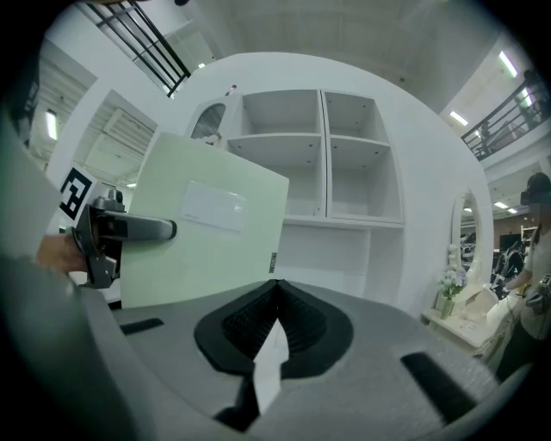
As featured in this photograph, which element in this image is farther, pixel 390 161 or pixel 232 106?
pixel 232 106

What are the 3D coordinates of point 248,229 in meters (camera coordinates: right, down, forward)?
(-0.042, 0.019, 0.188)

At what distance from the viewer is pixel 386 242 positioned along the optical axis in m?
0.443

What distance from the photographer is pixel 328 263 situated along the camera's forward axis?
59.9cm

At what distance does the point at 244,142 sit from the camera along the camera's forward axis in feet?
1.684

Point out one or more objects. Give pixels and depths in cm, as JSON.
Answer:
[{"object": "box", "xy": [207, 233], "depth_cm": 16.0}]

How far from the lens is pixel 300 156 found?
1.911 ft

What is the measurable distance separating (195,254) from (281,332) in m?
0.584

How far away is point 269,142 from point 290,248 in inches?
19.67

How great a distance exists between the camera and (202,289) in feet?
0.465

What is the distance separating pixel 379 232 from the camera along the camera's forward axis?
503 millimetres

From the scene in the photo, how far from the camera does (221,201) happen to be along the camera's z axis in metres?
0.173

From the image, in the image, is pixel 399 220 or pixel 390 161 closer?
pixel 399 220

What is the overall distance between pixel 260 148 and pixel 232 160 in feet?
1.394

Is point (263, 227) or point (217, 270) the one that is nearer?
point (217, 270)

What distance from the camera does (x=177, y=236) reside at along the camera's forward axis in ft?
0.454

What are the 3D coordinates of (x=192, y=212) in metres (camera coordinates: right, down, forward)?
(-0.110, -0.005, 0.152)

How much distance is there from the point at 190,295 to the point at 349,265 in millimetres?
666
